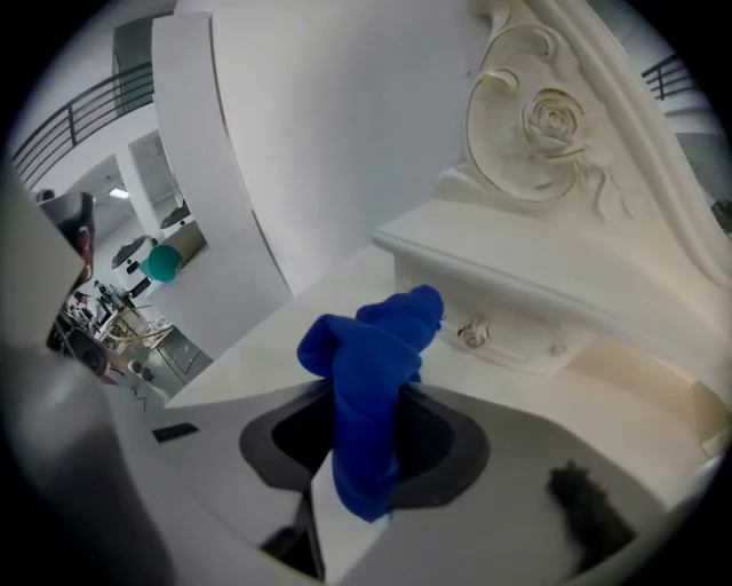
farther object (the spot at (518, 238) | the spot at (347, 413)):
the spot at (518, 238)
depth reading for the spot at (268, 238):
76.5 cm
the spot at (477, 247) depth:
9.5 cm
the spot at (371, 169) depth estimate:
25.6 cm
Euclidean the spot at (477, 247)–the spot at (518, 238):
5.2 cm
